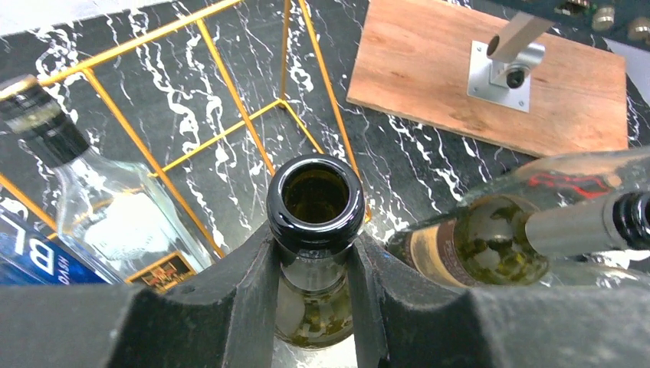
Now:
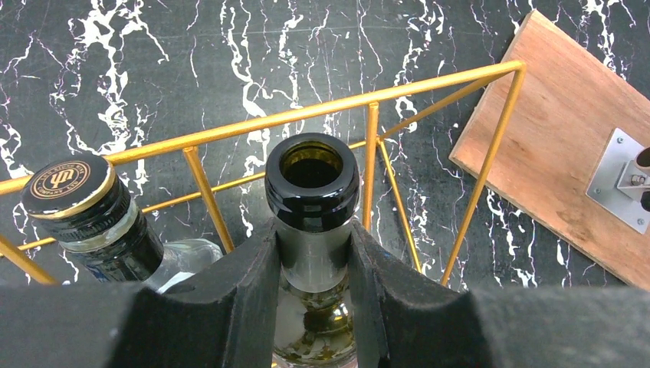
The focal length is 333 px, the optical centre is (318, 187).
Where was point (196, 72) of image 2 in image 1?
[129, 95]
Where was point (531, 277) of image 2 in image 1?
[450, 172]
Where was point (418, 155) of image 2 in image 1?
[321, 105]
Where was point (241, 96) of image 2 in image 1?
[167, 102]
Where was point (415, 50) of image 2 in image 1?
[293, 33]
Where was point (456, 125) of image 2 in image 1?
[344, 76]
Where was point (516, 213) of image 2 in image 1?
[418, 127]
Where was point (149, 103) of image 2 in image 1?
[98, 127]
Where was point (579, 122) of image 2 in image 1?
[441, 45]
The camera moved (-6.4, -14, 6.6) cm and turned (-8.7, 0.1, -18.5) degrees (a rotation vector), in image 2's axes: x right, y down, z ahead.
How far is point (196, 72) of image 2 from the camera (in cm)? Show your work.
In image 1: (129, 95)
Lens distortion: small
Corrected for the turn = (129, 95) rotated by (8.7, -0.1, 18.5) degrees = (165, -23)
Disparity in y = -23 - 72 = -95 px
Pixels from centre = -23 - 187 = -210 px
Depth = (focal length · move down - pixels from centre · move ahead) / disparity = (333 · (-14) - (-210) · 6.6) / (-95) = (-4662 - (-1386)) / (-95) = -3276 / (-95) = 34.5 cm
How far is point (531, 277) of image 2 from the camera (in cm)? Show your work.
In image 1: (450, 172)
Lens distortion: small
Corrected for the turn = (450, 172) rotated by (8.7, -0.1, 18.5) degrees = (457, 165)
Disparity in y = 165 - 277 = -112 px
Pixels from centre = 165 - 187 = -22 px
Depth = (focal length · move down - pixels from centre · move ahead) / disparity = (333 · (-14) - (-22) · 6.6) / (-112) = (-4662 - (-145.2)) / (-112) = -4516.8 / (-112) = 40.3 cm
